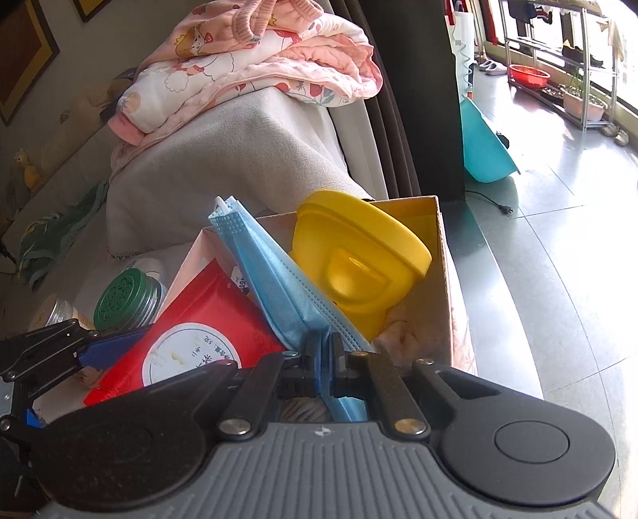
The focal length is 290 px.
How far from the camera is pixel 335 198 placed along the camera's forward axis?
0.137 metres

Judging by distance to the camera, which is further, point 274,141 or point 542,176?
point 542,176

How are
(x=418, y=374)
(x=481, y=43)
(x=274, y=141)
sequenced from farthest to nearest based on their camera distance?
(x=481, y=43) → (x=274, y=141) → (x=418, y=374)

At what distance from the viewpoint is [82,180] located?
0.905 metres

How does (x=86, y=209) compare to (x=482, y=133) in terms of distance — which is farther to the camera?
(x=86, y=209)

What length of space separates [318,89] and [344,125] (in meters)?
0.310

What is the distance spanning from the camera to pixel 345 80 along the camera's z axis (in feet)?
1.058

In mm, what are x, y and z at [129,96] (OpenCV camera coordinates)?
(-211, -189, 235)

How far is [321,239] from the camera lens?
149 millimetres

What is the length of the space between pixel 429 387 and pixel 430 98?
2.765 feet

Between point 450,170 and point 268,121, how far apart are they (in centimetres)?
80.1

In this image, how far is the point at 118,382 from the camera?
11.9 centimetres

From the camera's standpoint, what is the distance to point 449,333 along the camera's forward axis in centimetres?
11.9

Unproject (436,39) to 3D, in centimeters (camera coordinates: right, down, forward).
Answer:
(29.7, -59.5, 56.1)

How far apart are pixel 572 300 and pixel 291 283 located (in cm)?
87.4

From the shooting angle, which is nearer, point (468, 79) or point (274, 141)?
point (274, 141)

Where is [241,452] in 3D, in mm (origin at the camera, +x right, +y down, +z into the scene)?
(-15, 35, 48)

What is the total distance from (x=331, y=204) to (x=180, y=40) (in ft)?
1.028

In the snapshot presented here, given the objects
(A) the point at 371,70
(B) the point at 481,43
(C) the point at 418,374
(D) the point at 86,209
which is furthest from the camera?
(B) the point at 481,43

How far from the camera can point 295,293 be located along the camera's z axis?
5.01 inches

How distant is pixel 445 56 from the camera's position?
0.597m

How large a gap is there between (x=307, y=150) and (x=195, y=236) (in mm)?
191

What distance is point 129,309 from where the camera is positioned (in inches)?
7.26
